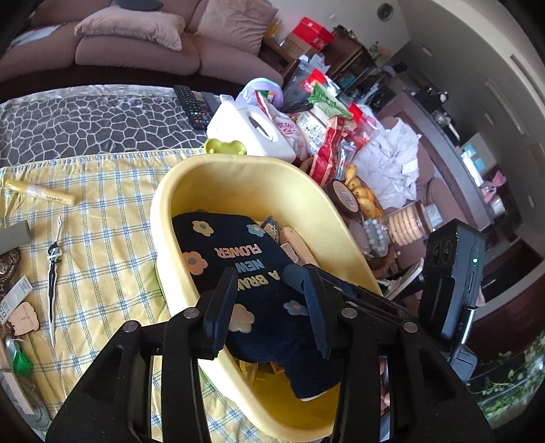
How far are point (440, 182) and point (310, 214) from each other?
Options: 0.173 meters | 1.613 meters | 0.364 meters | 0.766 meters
1.613 meters
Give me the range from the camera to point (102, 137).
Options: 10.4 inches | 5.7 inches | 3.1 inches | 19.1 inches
10.4 inches
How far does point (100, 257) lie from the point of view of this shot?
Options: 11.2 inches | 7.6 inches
7.6 inches
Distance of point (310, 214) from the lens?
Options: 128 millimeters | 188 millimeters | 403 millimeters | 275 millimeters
275 millimeters
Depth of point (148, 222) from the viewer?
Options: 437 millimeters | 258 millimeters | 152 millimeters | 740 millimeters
258 millimeters
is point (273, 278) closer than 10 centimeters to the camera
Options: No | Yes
No
